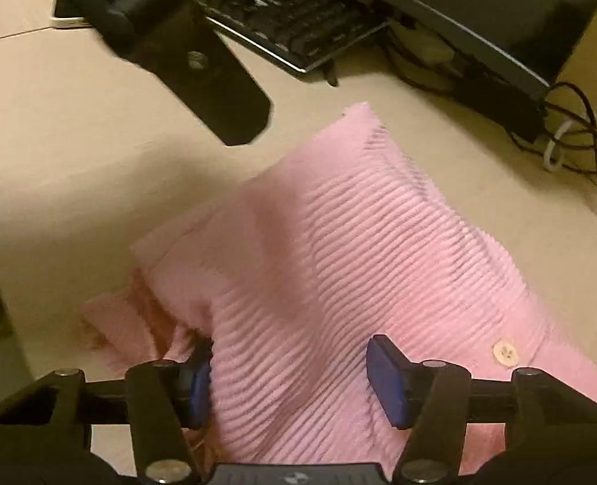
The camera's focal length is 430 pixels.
[INFO] farther-by the point at 397,79 vs the point at 110,283: 9.9 inches
[INFO] the point at 54,398 depth from viewpoint: 3.0 inches
[INFO] foreground pick, the point at 545,231 vs the point at 292,20: the point at 545,231
[INFO] the point at 43,75 depth estimate: 11.3 inches
[INFO] depth reading for the point at 60,128: 9.8 inches
